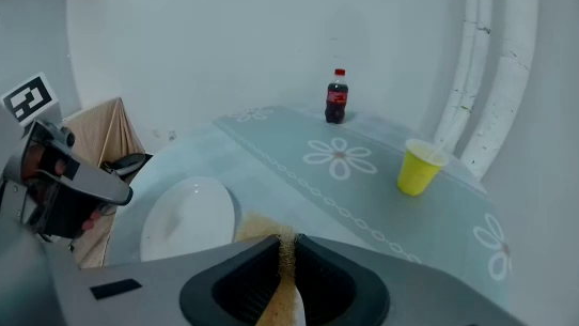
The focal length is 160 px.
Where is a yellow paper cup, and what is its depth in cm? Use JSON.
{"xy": [419, 167], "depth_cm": 20.1}
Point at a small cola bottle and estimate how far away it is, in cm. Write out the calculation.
Position in the image: (338, 96)
Edge pixels: (333, 122), (340, 69)
Apparent span = sqrt((340 - 333)^2 + (122 - 69)^2) = 53 px
Real span: about 15.6 cm
Depth = focal length * real span / apparent span = 160 * 15.6 / 53 = 47.1 cm
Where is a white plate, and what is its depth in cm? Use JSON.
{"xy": [185, 215], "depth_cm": 19.7}
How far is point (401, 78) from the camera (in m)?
0.621
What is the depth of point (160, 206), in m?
0.195
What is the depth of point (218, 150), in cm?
35.5
